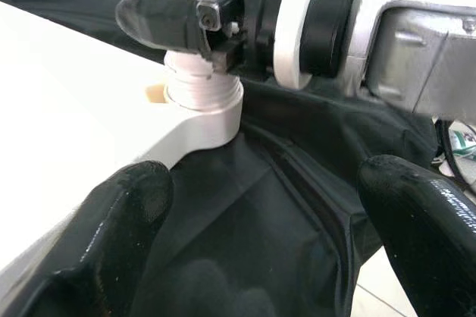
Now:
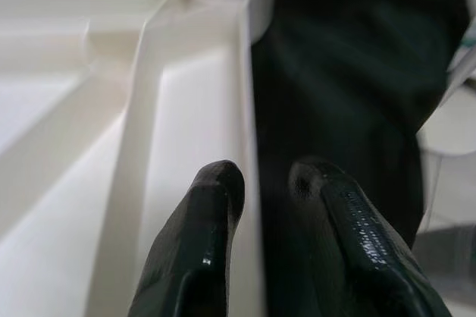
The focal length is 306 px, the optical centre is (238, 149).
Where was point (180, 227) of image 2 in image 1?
on the gripper
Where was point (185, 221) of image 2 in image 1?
on the gripper
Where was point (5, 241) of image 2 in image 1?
out of view
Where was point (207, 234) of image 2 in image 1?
on the gripper
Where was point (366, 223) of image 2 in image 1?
on the gripper
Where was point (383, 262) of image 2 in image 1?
on the gripper
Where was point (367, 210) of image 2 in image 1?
on the gripper
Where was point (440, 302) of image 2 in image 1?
on the gripper
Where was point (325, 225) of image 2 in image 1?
on the gripper
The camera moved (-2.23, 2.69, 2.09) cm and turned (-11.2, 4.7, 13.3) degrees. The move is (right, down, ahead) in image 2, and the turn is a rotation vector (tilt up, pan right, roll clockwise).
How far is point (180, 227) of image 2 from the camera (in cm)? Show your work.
In image 1: it moves with the camera, so can't triangulate
Estimated depth ≈ 6.5 cm
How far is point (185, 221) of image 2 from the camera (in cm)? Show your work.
In image 1: it moves with the camera, so can't triangulate
Estimated depth ≈ 6.6 cm
